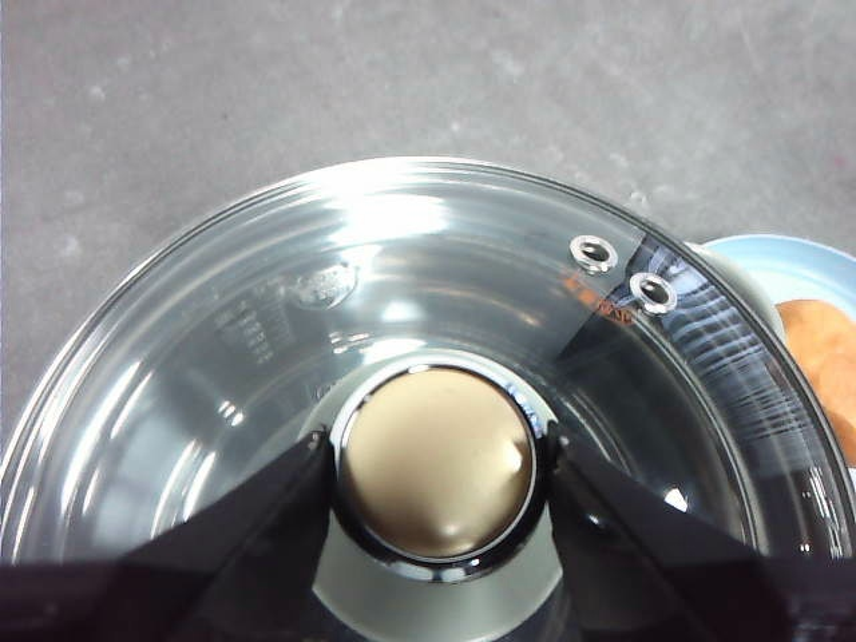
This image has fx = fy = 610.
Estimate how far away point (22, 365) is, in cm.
33.4
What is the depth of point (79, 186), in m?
0.387
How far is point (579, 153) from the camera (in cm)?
42.6
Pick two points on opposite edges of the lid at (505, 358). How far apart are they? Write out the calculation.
Real span ≈ 23.1 cm
Endpoints: (55, 362), (786, 356)
Span in the image = sqrt((786 - 55)^2 + (362 - 356)^2) = 731 px
